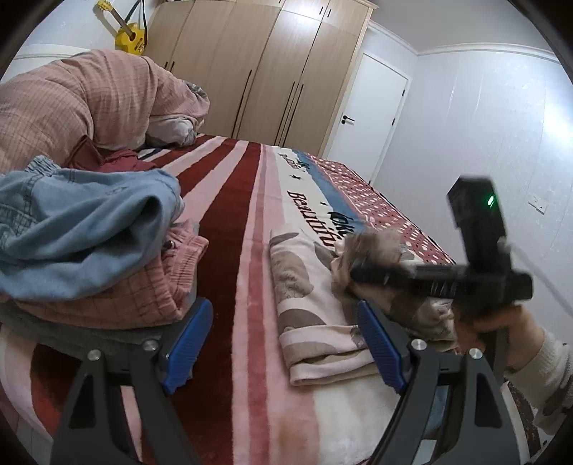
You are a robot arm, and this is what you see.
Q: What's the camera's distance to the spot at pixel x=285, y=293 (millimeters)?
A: 227 mm.
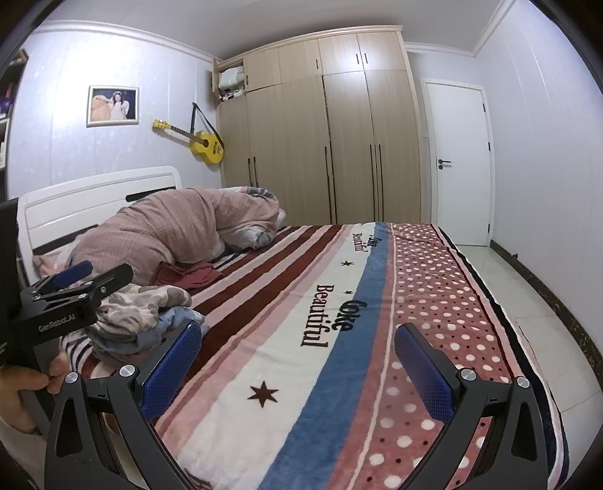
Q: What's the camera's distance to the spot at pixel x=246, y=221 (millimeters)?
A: 1135 mm.
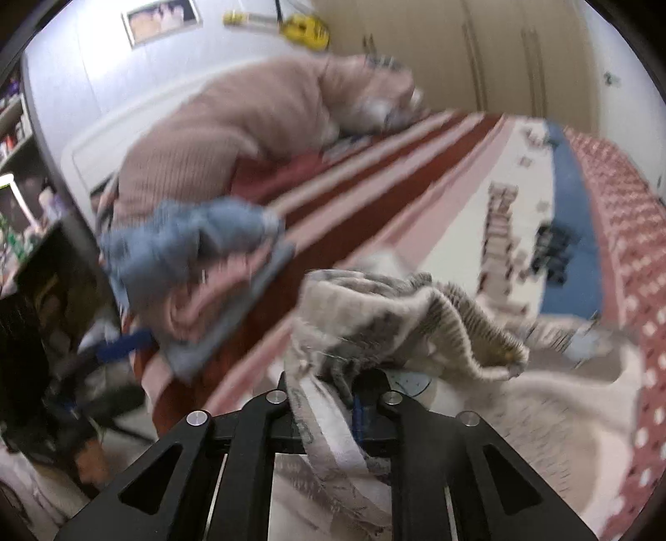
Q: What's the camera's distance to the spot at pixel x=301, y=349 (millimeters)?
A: 93 mm.
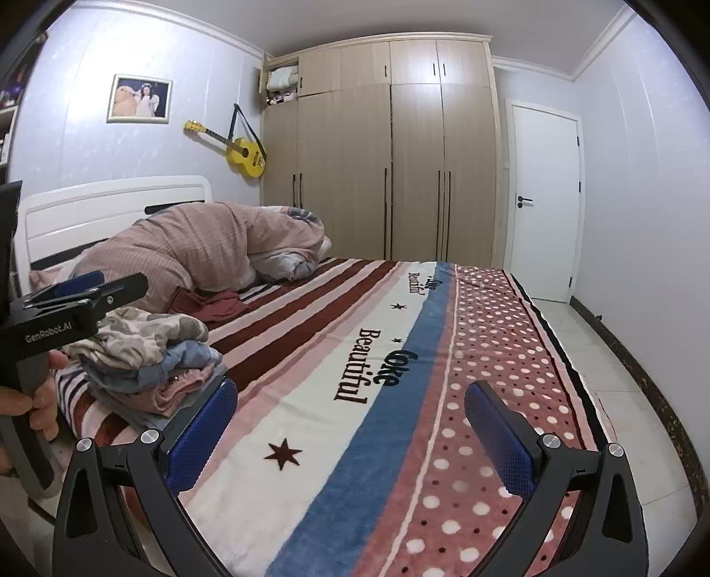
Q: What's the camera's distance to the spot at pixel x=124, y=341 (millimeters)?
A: 299 mm.
